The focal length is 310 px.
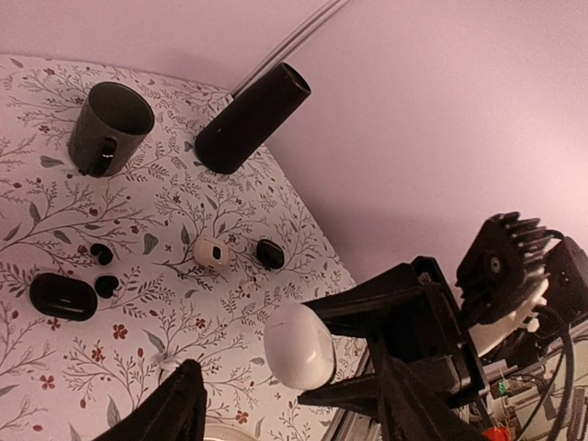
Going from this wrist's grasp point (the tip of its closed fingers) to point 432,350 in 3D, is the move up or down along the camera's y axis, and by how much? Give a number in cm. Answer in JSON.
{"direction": "down", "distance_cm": 2.5}

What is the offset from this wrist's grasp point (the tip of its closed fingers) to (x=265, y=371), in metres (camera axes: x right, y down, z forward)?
(-0.035, 0.152, 0.283)

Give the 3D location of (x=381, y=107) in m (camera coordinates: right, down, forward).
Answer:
(0.209, -0.253, 0.676)

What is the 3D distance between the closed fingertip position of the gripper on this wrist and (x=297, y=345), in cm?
3.1

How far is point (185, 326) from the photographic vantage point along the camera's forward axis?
329 mm

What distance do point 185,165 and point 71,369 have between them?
355 mm

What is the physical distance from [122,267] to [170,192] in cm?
15.2

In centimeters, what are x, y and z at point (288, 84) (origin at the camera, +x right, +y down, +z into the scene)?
(-0.5, -19.8, 44.4)

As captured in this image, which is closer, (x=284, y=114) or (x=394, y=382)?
(x=394, y=382)

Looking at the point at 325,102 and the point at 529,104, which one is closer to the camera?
the point at 529,104

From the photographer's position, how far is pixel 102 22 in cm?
36.8

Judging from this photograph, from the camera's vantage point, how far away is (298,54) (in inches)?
29.11

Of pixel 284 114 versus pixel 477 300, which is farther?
pixel 284 114

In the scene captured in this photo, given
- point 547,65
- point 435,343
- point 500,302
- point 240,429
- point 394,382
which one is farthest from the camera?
point 547,65

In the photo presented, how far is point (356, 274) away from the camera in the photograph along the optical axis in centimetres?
77.0

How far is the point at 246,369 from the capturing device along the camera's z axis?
0.358 m

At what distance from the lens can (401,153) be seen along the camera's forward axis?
676mm

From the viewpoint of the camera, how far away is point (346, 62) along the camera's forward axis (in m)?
0.691

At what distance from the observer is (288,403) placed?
14.56 inches

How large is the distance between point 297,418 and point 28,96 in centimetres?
56.7

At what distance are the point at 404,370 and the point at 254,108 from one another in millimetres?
453

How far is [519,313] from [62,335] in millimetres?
341

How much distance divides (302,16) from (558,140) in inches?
26.23

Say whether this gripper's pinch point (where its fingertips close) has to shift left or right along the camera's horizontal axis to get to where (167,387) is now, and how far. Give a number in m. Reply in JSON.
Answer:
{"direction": "left", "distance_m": 0.034}

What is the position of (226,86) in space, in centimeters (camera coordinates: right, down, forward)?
(-17.0, -34.2, 76.7)

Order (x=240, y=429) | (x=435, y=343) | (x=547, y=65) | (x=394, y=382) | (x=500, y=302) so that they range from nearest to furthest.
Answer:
(x=394, y=382) → (x=500, y=302) → (x=435, y=343) → (x=240, y=429) → (x=547, y=65)

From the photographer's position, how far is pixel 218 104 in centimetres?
69.4
